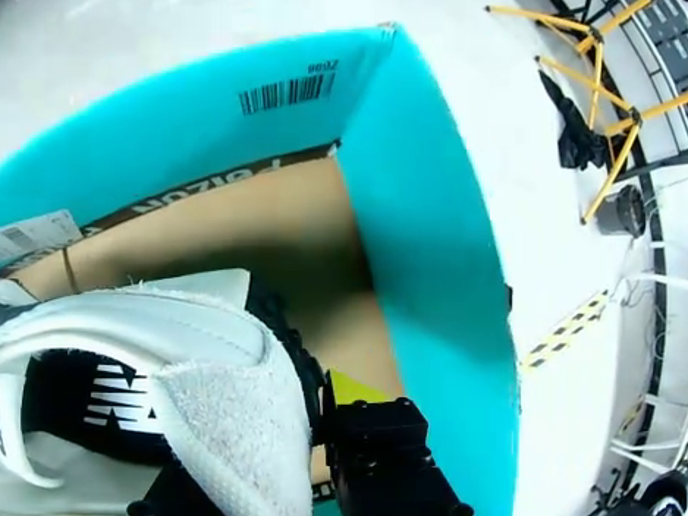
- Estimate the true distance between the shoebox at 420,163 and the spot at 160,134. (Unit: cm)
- 11.3 centimeters
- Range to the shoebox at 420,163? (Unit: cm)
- 12.3 centimeters
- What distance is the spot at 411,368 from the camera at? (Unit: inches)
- 8.3 inches
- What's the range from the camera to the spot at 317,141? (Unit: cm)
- 19.3 centimeters
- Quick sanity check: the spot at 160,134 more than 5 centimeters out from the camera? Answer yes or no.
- Yes
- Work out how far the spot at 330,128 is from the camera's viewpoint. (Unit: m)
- 0.176 meters
